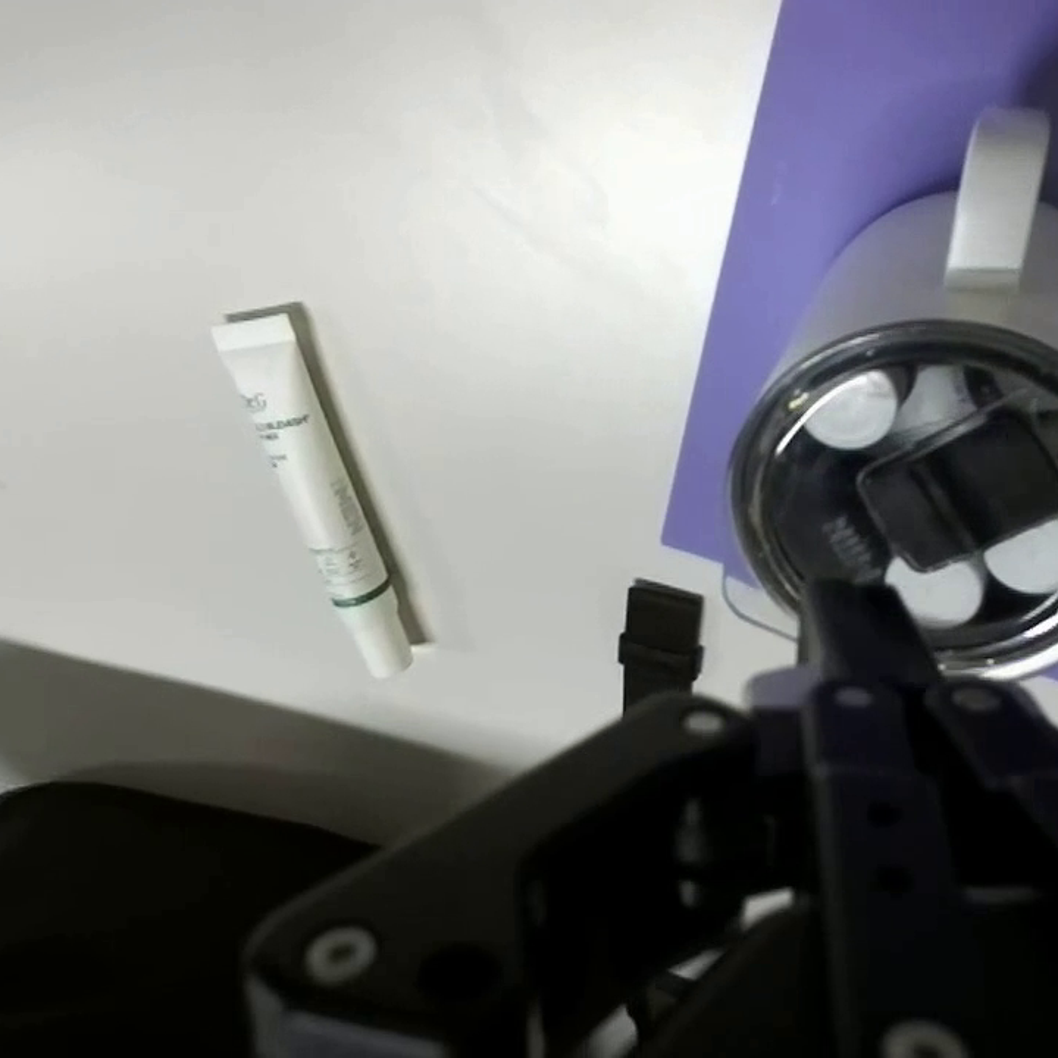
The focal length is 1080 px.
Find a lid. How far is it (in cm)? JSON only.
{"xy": [966, 497], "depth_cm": 21.6}
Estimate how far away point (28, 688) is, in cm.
54.0
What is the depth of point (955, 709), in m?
0.126
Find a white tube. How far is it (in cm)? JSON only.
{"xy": [260, 354], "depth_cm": 36.8}
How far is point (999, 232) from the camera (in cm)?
20.1
